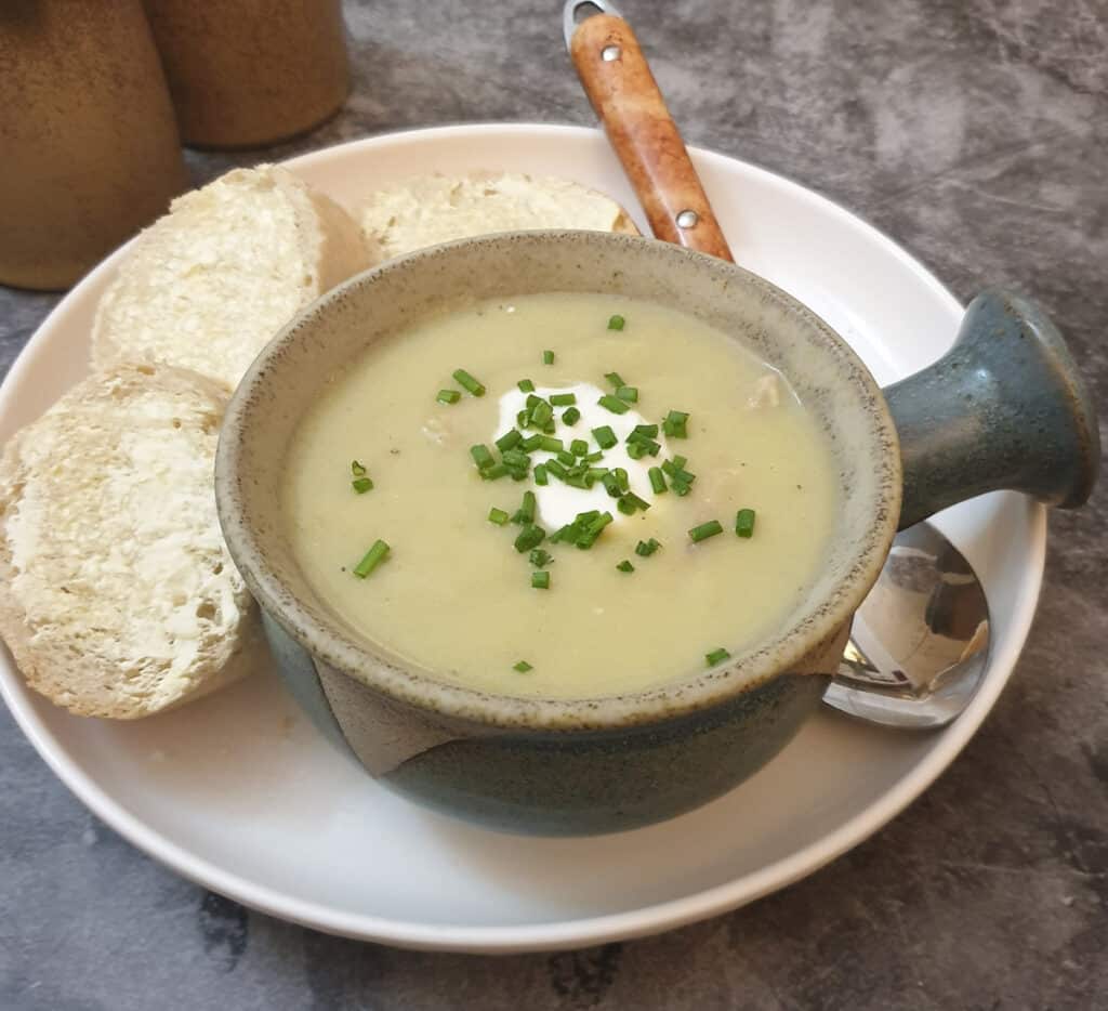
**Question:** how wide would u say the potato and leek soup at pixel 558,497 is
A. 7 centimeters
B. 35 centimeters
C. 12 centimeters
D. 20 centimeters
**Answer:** C. 12 centimeters

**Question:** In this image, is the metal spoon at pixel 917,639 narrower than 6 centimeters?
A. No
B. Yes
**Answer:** B. Yes

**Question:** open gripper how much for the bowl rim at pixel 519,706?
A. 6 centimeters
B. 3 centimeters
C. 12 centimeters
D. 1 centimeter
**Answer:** C. 12 centimeters

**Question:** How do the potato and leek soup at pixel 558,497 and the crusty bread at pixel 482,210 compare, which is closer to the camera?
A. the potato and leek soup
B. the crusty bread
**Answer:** A. the potato and leek soup

